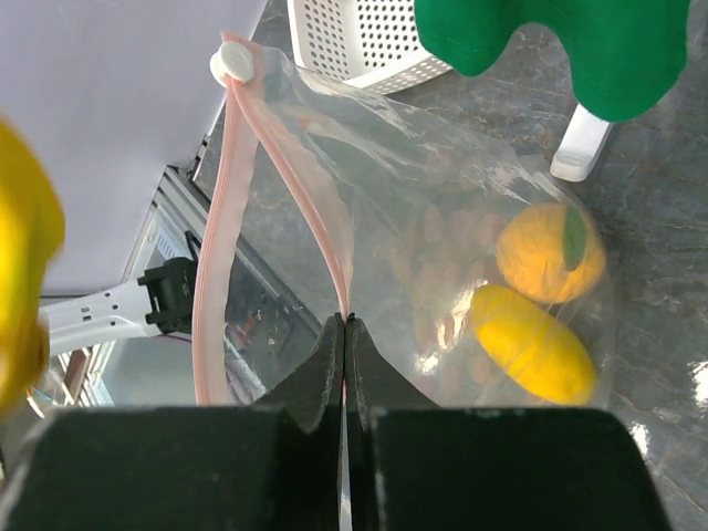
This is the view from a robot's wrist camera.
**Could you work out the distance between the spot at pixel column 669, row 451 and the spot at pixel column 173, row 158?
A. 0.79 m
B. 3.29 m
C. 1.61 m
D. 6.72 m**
A

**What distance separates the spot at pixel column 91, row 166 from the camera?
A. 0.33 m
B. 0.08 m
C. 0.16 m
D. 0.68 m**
D

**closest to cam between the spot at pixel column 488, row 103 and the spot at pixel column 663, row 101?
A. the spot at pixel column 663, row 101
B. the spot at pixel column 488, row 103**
A

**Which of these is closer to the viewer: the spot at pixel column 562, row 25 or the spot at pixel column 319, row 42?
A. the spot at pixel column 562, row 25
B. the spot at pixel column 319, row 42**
A

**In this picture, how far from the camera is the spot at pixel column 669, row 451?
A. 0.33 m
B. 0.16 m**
A

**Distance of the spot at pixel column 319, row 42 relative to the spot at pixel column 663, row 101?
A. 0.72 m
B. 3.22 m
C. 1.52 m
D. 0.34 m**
D

